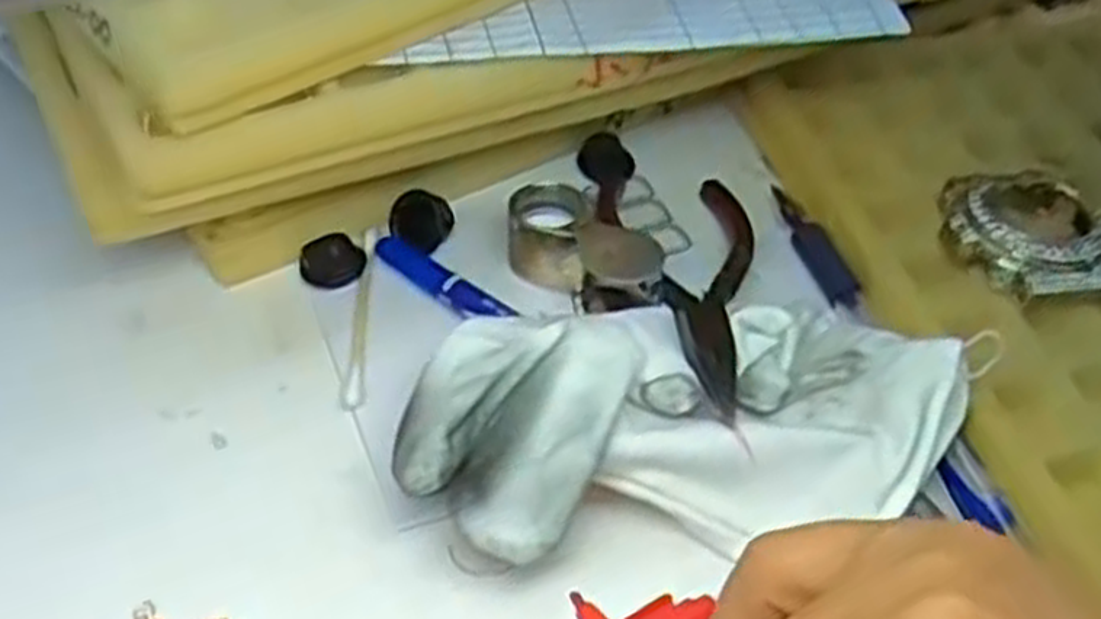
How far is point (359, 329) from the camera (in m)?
0.32
